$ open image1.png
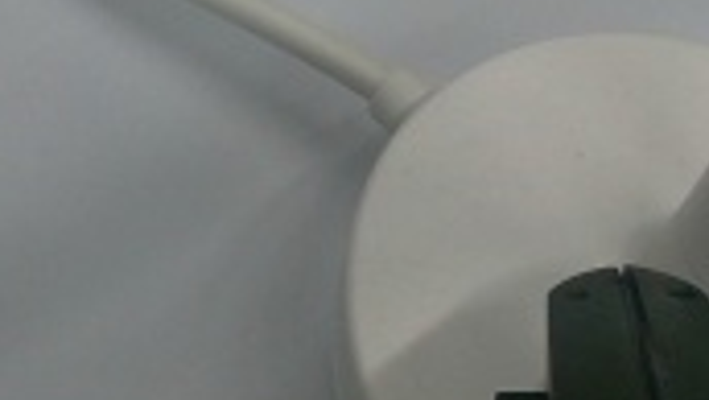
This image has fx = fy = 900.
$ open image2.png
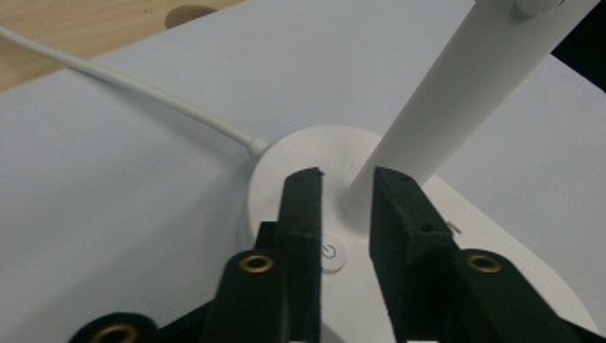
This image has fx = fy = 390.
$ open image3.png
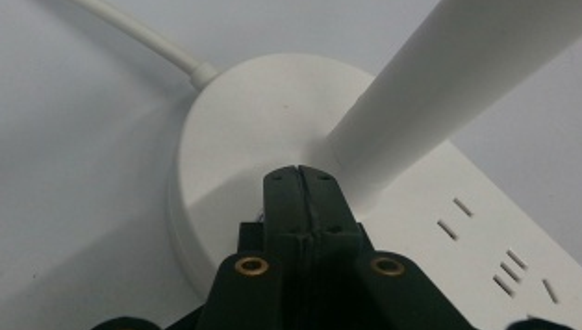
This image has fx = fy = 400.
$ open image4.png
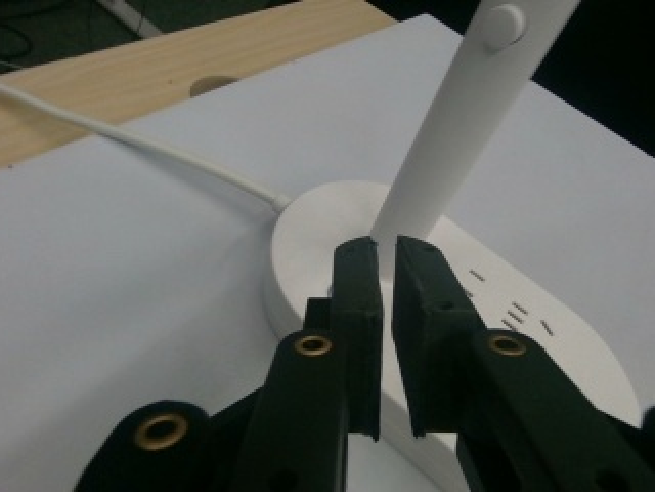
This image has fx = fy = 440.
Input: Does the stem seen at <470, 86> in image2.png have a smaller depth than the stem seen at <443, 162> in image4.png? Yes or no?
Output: yes
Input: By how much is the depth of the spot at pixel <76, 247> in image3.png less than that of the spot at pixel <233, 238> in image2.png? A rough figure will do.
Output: 7 cm
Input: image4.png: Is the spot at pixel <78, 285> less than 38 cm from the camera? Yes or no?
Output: yes
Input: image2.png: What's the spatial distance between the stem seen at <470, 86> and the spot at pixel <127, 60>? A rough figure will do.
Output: 20 cm
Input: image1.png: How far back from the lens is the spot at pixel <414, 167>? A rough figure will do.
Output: 13 cm
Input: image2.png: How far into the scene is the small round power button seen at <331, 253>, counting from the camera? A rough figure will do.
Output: 16 cm
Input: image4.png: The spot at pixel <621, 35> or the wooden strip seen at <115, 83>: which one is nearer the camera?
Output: the wooden strip seen at <115, 83>
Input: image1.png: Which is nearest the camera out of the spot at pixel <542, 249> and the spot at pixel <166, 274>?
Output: the spot at pixel <542, 249>
